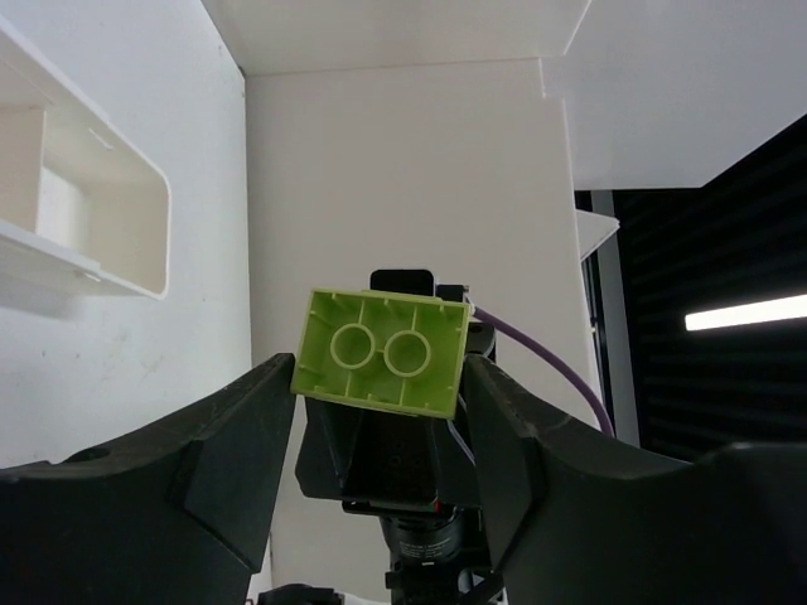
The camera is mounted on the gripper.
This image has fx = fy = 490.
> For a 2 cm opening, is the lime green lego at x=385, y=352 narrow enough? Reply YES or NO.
NO
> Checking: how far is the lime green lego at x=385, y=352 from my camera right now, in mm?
137
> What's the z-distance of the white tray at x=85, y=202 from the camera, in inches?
14.1
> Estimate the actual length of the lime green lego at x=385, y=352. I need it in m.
0.047
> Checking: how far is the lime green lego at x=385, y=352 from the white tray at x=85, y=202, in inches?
13.1
